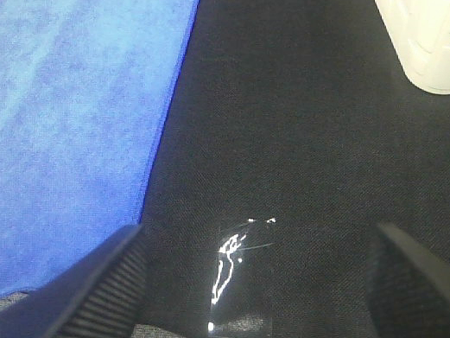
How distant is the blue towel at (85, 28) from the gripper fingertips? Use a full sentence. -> The separation between the fingertips and the blue towel measures 44.1cm.
